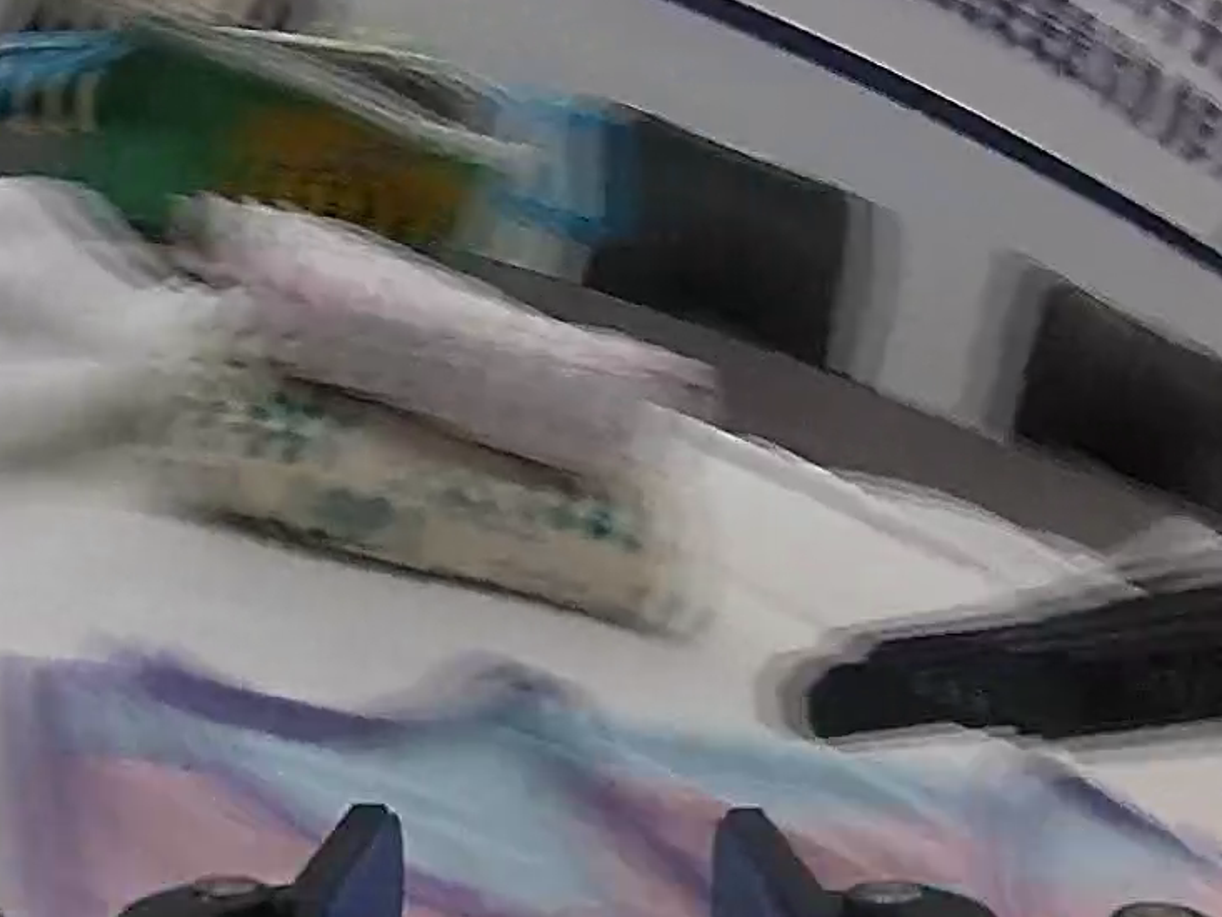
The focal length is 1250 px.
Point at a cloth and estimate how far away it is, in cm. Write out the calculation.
Pixel: (344, 310)
Edge pixels: (416, 414), (464, 279)
Size in the image = sqrt((464 - 416)^2 + (414 - 279)^2) = 143 px
Real size: about 5.0 cm
Distance from the camera = focal length * real size / size in the image = 1250 * 5.0 / 143 = 43.7 cm
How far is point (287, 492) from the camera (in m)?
0.42
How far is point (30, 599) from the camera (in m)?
0.33
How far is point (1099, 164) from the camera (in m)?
2.85
